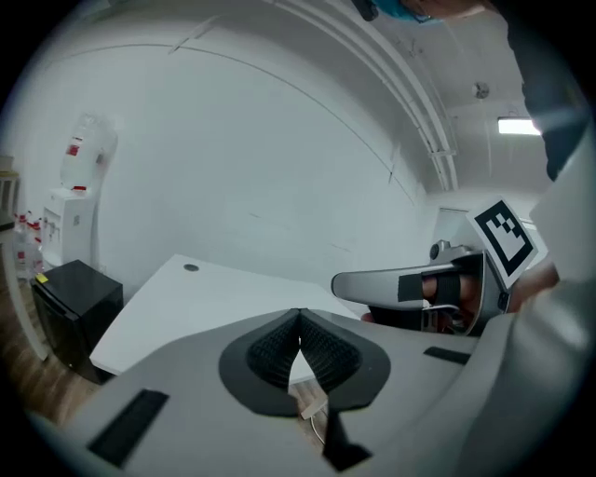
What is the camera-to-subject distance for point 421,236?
197.6 cm

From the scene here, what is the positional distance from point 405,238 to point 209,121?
8.489 feet

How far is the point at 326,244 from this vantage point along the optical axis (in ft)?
3.900

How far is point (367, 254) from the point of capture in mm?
1470

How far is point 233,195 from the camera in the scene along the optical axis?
810mm

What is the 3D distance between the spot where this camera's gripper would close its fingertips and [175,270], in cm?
59.5

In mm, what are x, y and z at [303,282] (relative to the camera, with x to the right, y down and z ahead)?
(30, 288, 913)

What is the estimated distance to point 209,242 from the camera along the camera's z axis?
0.806 m

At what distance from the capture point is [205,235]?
30.94 inches

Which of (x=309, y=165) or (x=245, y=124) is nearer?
(x=245, y=124)

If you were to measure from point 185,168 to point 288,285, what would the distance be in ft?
3.058

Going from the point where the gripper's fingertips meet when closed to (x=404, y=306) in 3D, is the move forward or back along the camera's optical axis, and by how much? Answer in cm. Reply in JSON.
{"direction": "back", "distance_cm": 2.7}

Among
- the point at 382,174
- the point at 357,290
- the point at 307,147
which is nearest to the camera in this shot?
the point at 357,290

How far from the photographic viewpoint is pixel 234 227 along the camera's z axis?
0.854 metres

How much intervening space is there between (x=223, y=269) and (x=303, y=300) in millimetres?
430

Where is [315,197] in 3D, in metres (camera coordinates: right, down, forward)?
(0.127, -0.323, 1.053)

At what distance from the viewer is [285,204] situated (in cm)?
96.5

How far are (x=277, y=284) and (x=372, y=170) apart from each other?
4.579 ft

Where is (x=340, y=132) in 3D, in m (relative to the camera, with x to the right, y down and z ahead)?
(0.362, -0.931, 1.022)

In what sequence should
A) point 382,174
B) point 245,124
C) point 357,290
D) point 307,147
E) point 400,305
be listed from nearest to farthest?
point 400,305 → point 357,290 → point 245,124 → point 307,147 → point 382,174

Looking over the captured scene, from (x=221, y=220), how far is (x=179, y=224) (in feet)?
0.874

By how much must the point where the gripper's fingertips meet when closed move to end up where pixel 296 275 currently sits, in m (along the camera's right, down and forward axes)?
(-0.025, 0.238, 1.015)

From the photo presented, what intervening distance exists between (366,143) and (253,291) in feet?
5.225

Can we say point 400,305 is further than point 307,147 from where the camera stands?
No

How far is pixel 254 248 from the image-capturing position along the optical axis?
36.88 inches

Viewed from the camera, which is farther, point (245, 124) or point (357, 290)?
point (245, 124)

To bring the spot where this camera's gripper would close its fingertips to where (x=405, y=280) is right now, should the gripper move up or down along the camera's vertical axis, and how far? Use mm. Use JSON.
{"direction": "up", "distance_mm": 22}
